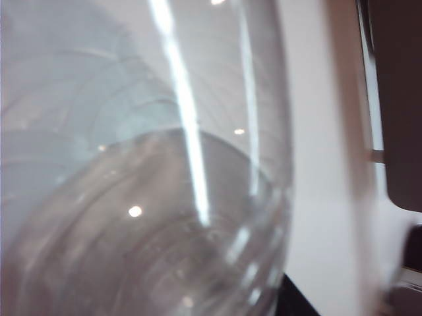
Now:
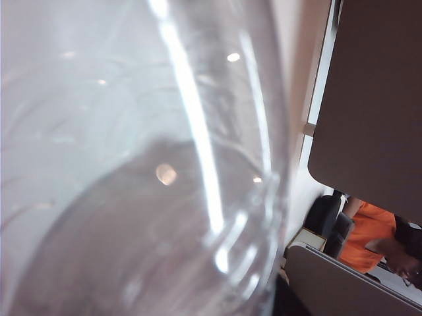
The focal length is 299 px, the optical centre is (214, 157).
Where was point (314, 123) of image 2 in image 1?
[381, 149]
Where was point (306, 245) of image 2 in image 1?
[414, 286]
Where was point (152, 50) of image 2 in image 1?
[211, 114]
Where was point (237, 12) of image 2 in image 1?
[275, 67]
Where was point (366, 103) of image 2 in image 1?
out of view
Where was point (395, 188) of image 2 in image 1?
out of view
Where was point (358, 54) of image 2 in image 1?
[404, 73]
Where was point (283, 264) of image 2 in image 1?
[391, 313]
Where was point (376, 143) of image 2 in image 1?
out of view
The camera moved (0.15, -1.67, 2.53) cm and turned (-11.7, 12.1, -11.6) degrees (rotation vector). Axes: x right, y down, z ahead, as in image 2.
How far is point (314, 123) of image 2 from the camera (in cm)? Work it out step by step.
Same point in image 1: (381, 149)
Lens distortion: small
With the camera's turn undone = (381, 149) rotated by (11.7, -12.1, 11.6) degrees = (312, 116)
Parallax in y = 116 − 123 = -7 px, too small to triangulate
Depth by eye ≈ 57.5 cm
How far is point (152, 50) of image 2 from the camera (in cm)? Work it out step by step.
Same point in image 1: (211, 114)
Lens distortion: small
With the camera's turn undone = (211, 114) rotated by (11.7, -12.1, 11.6) degrees = (161, 41)
Parallax in x = 161 − 152 = 9 px, too small to triangulate
Depth by eye ≈ 21.8 cm
